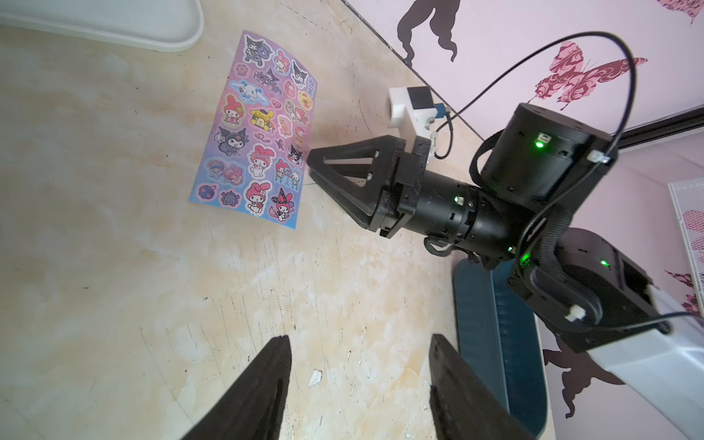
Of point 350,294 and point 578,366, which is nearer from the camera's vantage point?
point 350,294

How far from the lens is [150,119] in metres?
0.174

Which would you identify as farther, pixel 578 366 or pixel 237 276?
pixel 578 366

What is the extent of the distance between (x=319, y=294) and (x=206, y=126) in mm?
168

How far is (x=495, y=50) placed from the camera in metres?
0.468

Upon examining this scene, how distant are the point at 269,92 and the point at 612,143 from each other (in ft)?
0.881

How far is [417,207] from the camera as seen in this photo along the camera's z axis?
0.669 feet

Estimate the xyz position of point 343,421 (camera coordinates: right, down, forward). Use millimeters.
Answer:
(-10, 182, 227)

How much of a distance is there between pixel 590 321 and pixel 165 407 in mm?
276

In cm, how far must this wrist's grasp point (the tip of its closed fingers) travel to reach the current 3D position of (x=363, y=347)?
18.4

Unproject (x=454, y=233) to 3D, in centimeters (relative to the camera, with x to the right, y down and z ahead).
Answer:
(8.4, 1.8, 20.7)

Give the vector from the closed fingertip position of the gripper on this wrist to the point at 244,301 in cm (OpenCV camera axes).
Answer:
(-8.6, 1.6, 9.6)

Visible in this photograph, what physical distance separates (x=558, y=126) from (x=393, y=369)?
267 millimetres

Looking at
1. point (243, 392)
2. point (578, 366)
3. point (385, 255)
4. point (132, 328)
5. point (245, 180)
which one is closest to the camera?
point (243, 392)

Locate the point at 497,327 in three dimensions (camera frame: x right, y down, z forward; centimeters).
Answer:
(19.5, 14.9, 33.5)

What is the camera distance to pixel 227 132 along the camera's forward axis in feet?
0.675

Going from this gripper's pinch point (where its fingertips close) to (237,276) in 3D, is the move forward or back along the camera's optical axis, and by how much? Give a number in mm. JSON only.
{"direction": "forward", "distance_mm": 97}

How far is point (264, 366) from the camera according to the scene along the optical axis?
7.6cm

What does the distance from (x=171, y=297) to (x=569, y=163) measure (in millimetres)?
281

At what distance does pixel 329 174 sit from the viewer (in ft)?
0.700

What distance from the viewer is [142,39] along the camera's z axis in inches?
6.93

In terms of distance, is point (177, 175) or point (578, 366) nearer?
point (177, 175)

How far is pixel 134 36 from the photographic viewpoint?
0.569ft

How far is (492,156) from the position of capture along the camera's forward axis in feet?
0.658

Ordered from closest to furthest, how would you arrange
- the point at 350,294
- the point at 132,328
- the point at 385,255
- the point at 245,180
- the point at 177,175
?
the point at 132,328 < the point at 177,175 < the point at 245,180 < the point at 350,294 < the point at 385,255

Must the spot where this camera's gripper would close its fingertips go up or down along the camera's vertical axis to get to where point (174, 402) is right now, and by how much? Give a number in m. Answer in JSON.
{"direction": "down", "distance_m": 0.062}

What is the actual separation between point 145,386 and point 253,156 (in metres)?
0.163
